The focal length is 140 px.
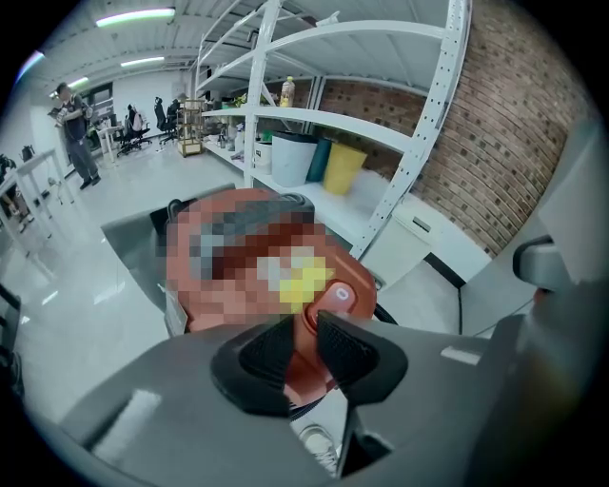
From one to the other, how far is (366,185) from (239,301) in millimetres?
1201

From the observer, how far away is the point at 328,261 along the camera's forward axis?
0.503 feet

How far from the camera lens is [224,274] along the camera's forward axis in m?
0.108

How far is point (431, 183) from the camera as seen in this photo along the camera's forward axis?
0.737 meters

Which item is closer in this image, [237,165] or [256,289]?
[256,289]

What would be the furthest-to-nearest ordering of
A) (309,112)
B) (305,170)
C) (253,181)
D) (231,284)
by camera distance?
(253,181)
(305,170)
(309,112)
(231,284)

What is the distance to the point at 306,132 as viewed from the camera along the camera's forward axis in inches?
43.12

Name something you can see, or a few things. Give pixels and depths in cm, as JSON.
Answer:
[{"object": "power switch", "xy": [341, 297], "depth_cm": 12.1}]

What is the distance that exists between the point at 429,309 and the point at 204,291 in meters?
1.014

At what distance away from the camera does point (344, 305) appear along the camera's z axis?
0.408 feet

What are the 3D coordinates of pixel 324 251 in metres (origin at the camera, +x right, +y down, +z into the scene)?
(0.025, 0.011, 0.161)

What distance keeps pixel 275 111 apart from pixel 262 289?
0.883 meters

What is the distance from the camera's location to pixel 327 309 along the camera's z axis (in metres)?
0.125

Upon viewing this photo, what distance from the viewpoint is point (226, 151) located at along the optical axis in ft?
4.106

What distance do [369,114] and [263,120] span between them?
1179 mm

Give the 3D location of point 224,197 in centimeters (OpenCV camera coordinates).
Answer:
(-9.9, -5.6, 16.3)

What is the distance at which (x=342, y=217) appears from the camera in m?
0.701

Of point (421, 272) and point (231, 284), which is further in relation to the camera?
point (421, 272)
